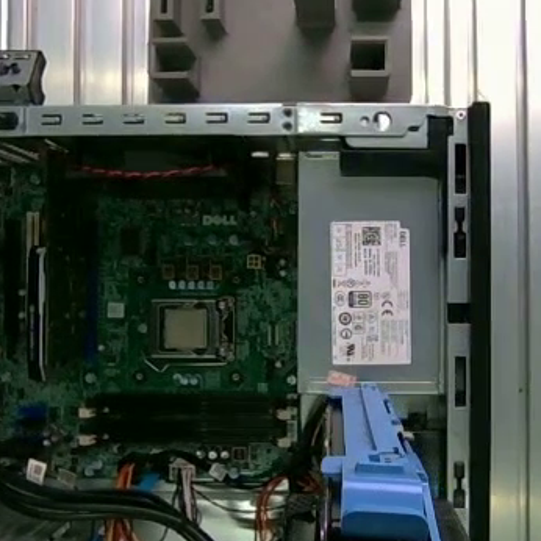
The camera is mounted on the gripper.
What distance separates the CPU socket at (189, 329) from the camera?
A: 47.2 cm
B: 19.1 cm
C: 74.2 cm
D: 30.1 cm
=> A: 47.2 cm
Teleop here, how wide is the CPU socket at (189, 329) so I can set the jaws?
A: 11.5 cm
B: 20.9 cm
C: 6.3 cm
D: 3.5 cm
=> C: 6.3 cm
